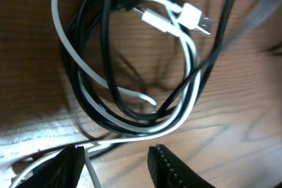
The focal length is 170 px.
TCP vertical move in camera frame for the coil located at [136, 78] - Up.
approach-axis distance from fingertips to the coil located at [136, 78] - 56 millimetres.
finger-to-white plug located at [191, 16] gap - 112 millimetres.
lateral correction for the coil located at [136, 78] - Right.
